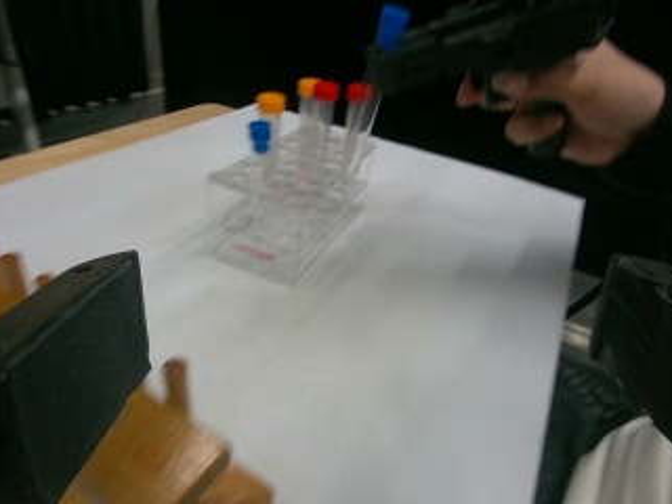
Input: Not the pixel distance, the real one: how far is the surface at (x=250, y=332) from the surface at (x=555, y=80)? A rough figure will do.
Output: about 25 cm
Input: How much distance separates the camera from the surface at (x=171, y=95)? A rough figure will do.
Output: about 160 cm
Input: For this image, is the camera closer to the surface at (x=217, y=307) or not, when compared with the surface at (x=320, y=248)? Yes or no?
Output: yes
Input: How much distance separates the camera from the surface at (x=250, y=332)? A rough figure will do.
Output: about 31 cm
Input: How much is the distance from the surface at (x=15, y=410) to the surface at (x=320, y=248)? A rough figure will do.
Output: about 35 cm
